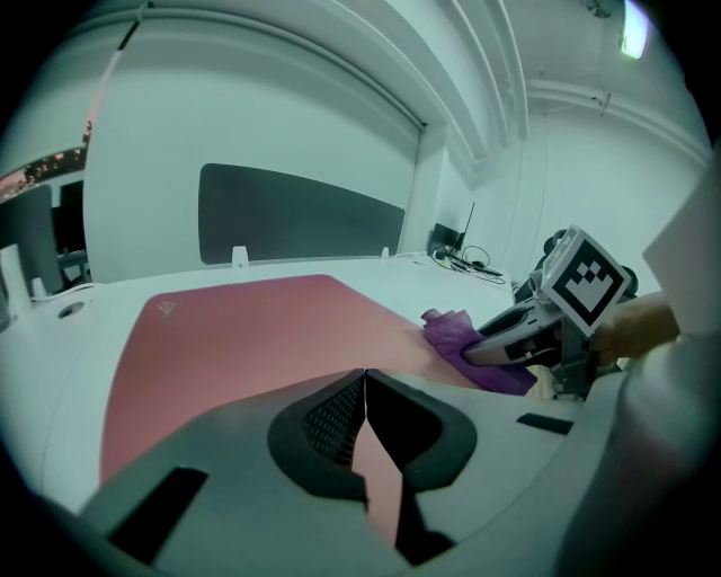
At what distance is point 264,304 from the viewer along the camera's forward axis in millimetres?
255

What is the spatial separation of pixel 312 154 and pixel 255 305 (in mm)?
716

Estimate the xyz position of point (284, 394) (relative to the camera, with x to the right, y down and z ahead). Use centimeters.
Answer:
(-3.9, 5.4, 7.3)

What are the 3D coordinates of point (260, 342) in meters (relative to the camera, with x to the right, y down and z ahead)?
(-0.120, 0.064, 0.179)

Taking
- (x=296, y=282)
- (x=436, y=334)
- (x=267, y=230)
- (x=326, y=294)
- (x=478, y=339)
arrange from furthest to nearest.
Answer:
(x=267, y=230), (x=296, y=282), (x=326, y=294), (x=436, y=334), (x=478, y=339)

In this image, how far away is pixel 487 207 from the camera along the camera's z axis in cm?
160.4

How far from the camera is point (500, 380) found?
0.151 meters

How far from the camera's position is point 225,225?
0.325 meters

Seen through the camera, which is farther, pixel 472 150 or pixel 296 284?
pixel 472 150

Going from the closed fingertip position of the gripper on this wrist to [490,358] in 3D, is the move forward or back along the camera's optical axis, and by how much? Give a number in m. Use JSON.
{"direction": "forward", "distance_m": 0.041}

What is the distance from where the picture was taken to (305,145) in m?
0.580

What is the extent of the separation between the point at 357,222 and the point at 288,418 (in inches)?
24.66

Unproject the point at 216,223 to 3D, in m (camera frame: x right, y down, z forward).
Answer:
(-0.334, -0.148, 0.309)

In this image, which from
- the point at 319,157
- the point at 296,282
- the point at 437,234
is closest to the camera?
the point at 296,282

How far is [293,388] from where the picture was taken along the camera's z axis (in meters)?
0.080

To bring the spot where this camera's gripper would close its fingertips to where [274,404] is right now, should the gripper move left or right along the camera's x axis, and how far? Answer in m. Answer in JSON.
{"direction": "left", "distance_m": 0.048}

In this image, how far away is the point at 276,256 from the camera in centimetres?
45.0

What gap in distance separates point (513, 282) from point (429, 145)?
1.655 metres

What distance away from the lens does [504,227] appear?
1.525 meters

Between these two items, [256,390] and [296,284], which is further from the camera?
[296,284]

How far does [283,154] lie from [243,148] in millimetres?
156

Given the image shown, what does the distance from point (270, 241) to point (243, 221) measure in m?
0.089

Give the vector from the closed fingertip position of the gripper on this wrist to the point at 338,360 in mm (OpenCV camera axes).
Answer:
(-34, 27, 71)

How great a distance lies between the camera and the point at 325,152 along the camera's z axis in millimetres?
648

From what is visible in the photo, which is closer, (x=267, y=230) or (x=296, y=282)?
(x=296, y=282)

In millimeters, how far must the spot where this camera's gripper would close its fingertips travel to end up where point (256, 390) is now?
109

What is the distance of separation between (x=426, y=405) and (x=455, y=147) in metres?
1.742
